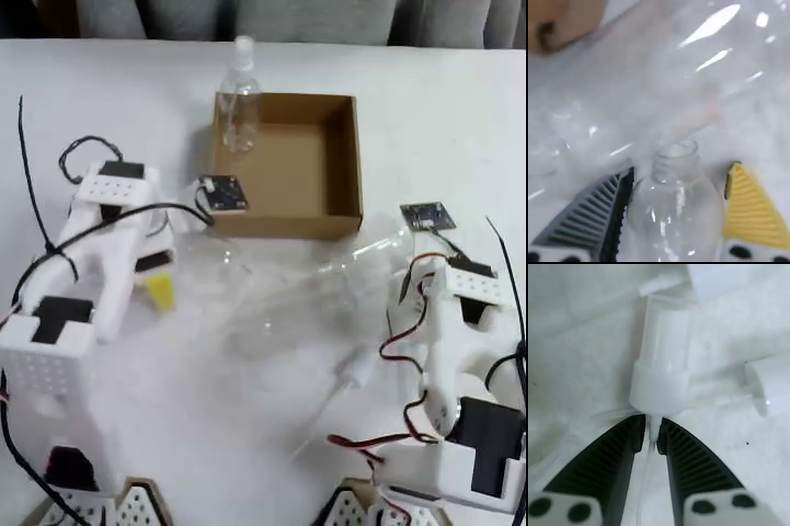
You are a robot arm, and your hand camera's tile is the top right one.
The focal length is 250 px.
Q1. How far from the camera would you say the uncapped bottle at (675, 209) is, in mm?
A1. 102 millimetres.

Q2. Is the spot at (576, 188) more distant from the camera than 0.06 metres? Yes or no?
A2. Yes.

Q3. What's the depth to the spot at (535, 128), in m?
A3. 0.12 metres.

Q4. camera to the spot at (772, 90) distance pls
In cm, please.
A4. 11 centimetres.

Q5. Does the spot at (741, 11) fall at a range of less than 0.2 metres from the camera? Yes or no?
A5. Yes.

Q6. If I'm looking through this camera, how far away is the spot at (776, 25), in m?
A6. 0.10 metres.

